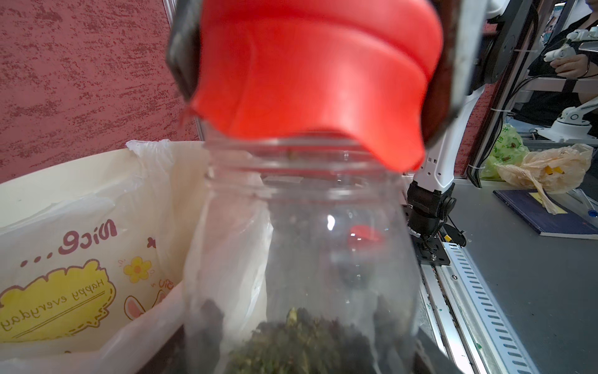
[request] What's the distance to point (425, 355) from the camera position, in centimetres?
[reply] 6.2 centimetres from the camera.
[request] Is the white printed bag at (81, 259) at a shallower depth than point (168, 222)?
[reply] Yes.
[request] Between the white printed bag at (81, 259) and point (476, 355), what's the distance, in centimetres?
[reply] Roughly 56.5 centimetres.
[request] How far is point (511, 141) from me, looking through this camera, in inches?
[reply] About 28.4 inches from the camera.
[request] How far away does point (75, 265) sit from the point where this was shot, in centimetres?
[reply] Depth: 22.9 centimetres.
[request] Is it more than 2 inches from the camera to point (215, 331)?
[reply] Yes.
